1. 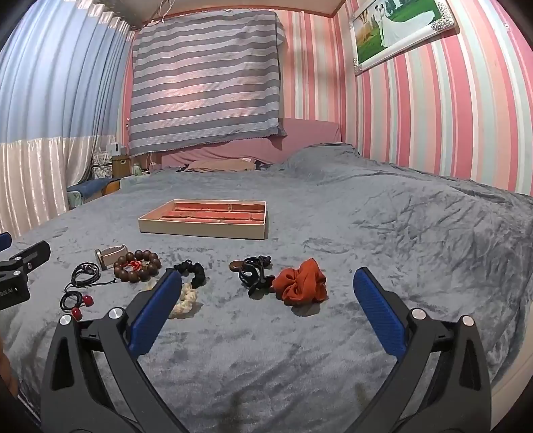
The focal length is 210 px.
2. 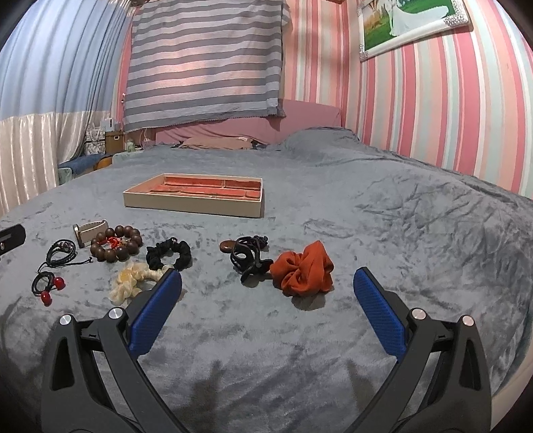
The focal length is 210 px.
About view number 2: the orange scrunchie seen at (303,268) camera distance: 21 cm.
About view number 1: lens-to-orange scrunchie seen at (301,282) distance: 24 cm.
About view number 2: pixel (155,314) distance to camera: 8 cm.
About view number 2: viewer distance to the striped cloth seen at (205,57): 160 cm.
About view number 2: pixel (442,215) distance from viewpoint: 34 cm.
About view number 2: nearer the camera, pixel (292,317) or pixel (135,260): Pixel (292,317).
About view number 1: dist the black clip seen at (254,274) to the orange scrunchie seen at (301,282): 8 cm.
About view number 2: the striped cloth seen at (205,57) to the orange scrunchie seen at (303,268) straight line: 227 cm.
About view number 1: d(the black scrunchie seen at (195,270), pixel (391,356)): 31 cm.
